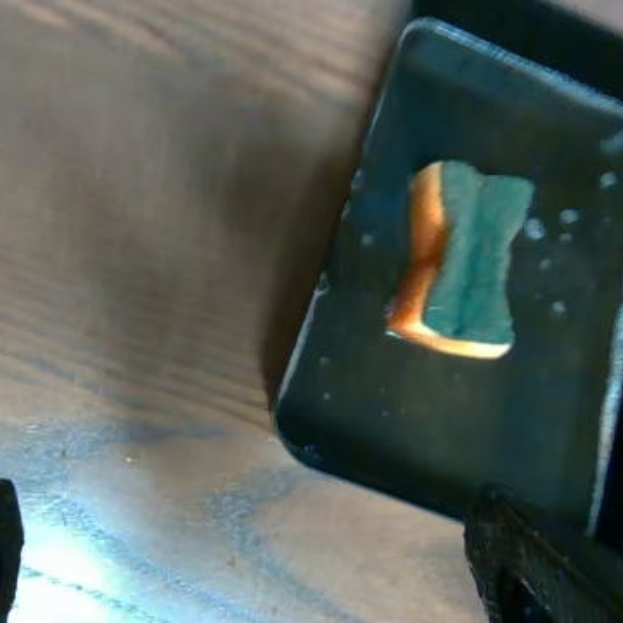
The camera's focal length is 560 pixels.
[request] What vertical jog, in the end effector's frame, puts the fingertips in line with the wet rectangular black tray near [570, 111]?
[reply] 3.4 cm up.
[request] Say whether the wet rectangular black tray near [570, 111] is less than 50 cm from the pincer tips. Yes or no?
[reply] Yes.
